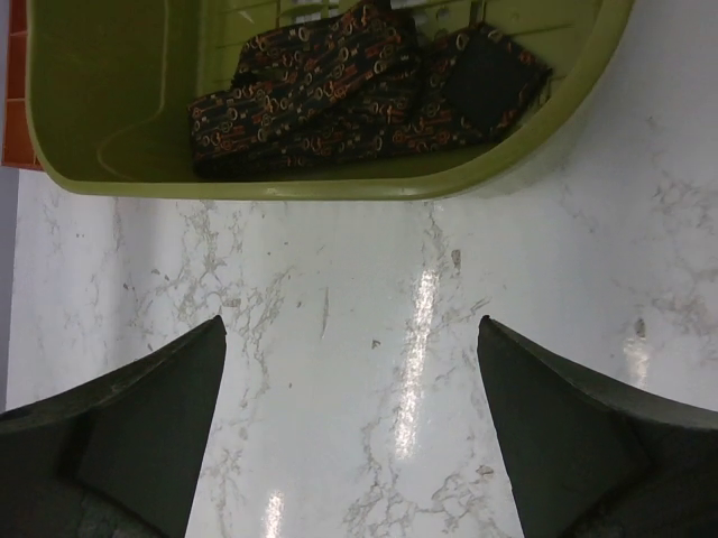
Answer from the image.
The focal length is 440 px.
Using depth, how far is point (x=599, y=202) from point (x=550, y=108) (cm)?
Roughly 15.7 centimetres in a straight line.
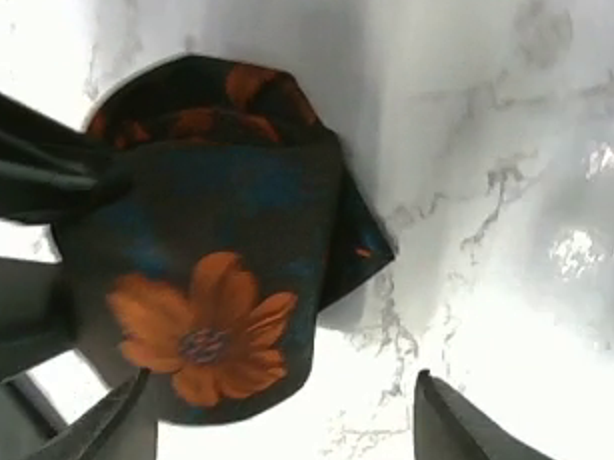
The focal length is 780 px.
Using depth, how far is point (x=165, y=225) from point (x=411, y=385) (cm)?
Roughly 8.1 centimetres in a straight line.
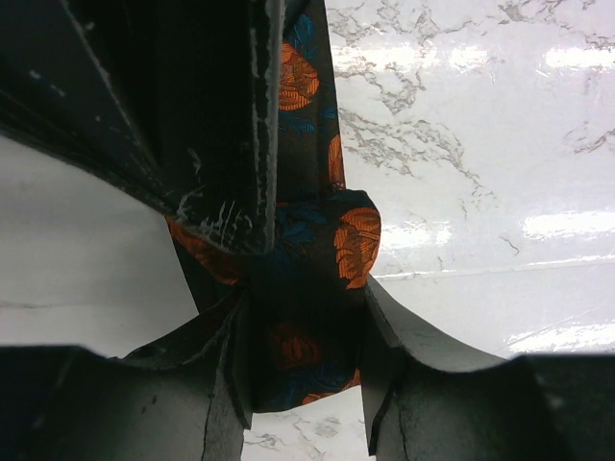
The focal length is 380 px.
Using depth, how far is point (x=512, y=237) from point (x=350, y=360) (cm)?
Roughly 10.9 centimetres in a straight line.
